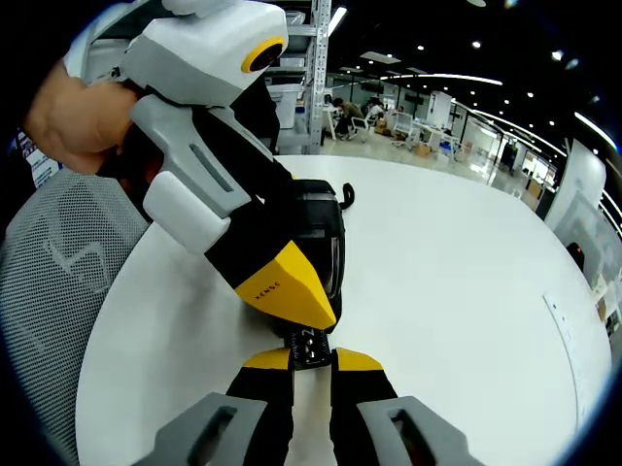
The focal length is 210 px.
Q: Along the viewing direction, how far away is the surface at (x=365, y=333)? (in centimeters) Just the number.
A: 14.4
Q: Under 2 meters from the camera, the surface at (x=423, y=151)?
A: No
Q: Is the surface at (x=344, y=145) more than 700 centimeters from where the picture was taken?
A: No
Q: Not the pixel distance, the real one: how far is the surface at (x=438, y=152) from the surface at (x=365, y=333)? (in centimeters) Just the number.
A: 476.5
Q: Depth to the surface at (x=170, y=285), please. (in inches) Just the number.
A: 6.4
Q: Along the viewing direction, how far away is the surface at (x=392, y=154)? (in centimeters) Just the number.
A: 316.3
